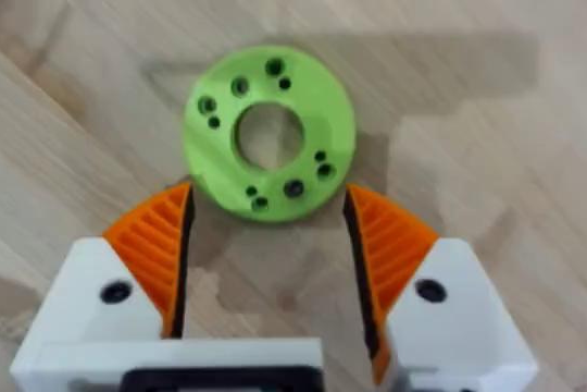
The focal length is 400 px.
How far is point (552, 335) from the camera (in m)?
0.240
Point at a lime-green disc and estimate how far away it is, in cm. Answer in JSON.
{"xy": [264, 74], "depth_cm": 19.3}
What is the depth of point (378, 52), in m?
0.206
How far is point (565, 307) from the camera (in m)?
0.235
